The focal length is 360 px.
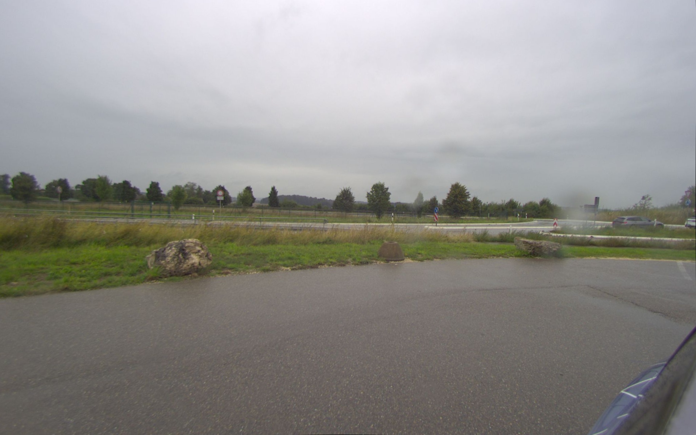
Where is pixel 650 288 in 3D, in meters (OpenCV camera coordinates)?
(5.54, 1.30, 6.49)

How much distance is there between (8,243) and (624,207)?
249ft

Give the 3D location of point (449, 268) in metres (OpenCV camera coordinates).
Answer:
(2.37, 1.18, 8.04)

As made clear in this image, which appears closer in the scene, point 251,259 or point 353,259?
point 251,259

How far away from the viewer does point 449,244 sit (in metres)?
11.3

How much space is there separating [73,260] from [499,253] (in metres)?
10.1

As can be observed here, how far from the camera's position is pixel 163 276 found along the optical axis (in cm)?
620

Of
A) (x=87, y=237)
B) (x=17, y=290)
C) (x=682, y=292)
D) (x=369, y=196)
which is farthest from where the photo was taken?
(x=369, y=196)

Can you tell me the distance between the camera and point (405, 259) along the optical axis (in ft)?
29.8

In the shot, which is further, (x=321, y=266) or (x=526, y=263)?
(x=526, y=263)

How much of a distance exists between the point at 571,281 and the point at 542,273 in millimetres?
738

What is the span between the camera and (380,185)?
1768 inches

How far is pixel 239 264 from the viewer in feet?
24.2

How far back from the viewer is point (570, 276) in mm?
7416

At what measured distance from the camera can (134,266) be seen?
6322 millimetres

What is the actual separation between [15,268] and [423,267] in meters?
7.46

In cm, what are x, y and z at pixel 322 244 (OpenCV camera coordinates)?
(-60, 87, 1038)

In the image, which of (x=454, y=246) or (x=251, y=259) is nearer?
(x=251, y=259)

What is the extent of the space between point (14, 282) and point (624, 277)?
35.6 feet

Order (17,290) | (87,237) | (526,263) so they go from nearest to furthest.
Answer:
(17,290) < (87,237) < (526,263)

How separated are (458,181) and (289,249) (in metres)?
50.2

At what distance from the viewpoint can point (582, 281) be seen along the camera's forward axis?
6.97 m

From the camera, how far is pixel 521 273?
753 cm
